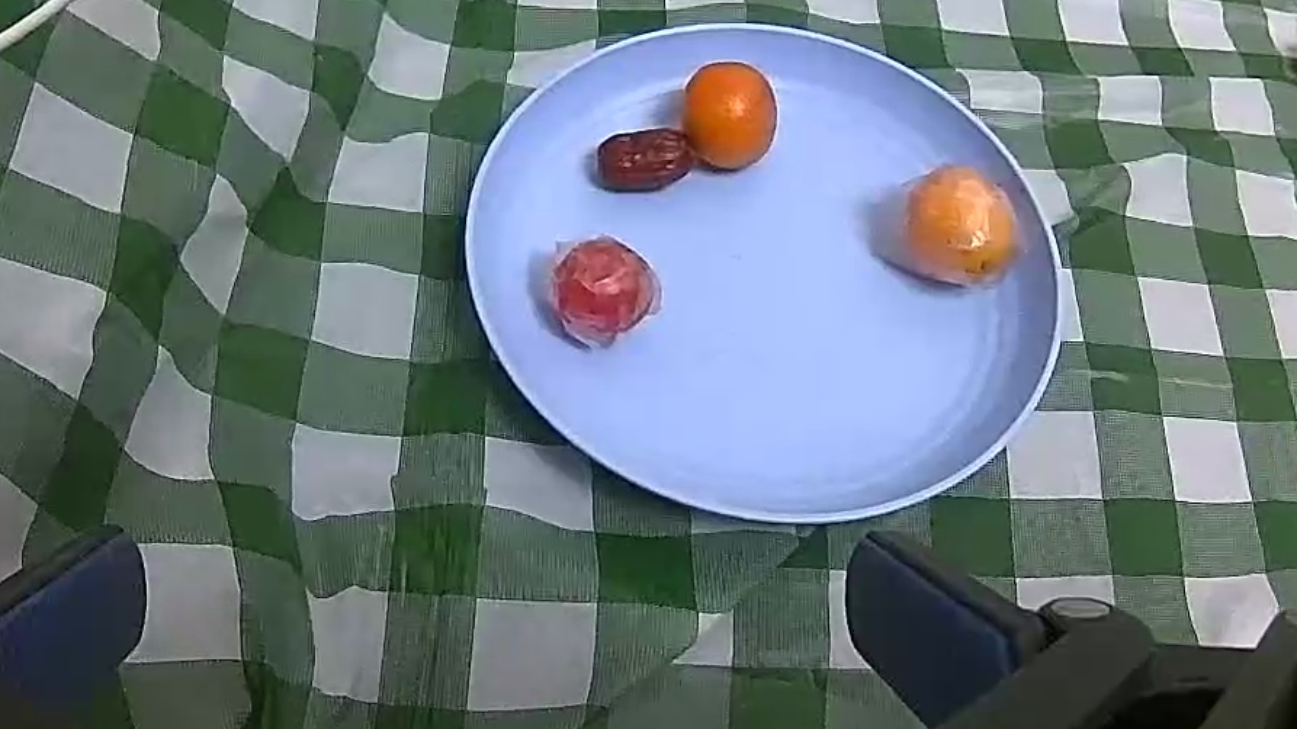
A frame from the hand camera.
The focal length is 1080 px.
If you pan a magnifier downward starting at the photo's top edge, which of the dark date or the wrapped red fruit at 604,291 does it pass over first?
the dark date

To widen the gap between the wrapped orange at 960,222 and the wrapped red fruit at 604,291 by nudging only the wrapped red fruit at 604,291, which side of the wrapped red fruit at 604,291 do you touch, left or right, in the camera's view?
right

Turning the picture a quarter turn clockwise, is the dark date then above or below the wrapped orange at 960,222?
above

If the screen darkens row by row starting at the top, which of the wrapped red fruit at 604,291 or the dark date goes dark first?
the dark date

